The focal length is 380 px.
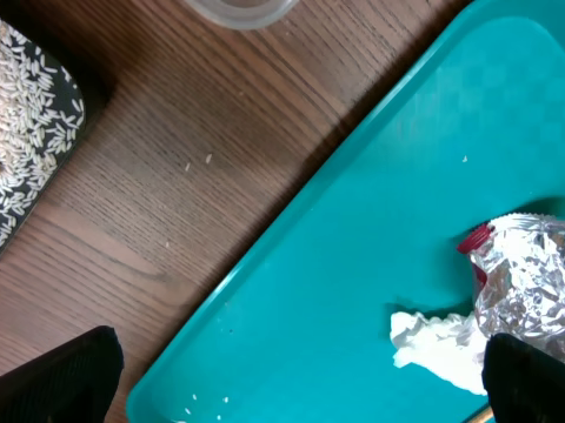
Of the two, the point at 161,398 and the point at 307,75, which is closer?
the point at 307,75

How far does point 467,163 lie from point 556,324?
0.370 feet

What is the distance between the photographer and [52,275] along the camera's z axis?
26.6 cm

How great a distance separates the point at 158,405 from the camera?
31.5cm

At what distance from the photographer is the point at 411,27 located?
199mm

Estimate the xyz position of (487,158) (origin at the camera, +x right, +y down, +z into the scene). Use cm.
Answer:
(12.6, -3.3, 22.7)

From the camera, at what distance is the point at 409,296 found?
0.27 meters

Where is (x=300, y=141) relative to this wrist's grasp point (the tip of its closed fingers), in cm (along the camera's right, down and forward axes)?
(0.7, -7.5, 13.1)

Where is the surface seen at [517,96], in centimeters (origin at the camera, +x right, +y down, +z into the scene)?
(13.5, -6.6, 21.1)

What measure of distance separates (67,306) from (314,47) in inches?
9.48

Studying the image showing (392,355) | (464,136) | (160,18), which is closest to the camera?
(160,18)

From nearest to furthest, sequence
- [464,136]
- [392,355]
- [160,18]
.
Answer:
[160,18] < [464,136] < [392,355]

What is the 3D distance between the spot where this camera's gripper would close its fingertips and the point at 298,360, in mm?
218

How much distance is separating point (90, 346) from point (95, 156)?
0.17 meters

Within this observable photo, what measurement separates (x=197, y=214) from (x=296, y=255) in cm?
7.0

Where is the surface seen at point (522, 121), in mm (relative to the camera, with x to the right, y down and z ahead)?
(142, -53, 217)

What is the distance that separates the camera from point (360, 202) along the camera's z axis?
240 mm

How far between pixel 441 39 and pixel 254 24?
0.10 m

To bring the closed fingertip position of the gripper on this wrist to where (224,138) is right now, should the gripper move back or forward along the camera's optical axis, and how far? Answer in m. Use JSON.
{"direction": "forward", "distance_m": 0.130}

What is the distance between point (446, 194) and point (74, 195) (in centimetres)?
23.2

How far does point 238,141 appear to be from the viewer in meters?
0.23

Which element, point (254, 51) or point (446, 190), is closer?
point (254, 51)

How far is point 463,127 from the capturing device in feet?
0.72

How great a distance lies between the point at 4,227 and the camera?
0.805 feet

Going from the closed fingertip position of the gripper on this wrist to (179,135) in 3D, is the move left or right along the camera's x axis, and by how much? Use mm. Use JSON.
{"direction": "left", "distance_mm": 64}

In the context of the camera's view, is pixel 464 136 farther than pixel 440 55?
Yes

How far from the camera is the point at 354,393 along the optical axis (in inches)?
12.34
